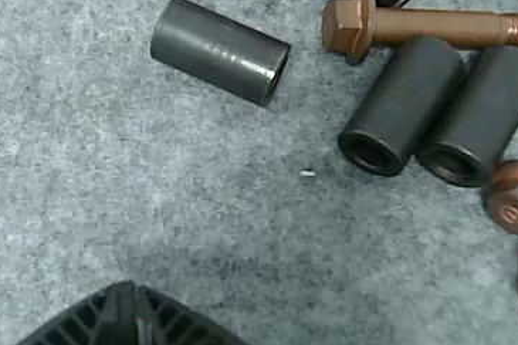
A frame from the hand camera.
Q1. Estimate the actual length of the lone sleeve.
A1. 0.035 m.

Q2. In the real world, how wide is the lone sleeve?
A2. 0.017 m.

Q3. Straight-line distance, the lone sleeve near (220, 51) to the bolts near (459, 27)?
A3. 0.064 m.

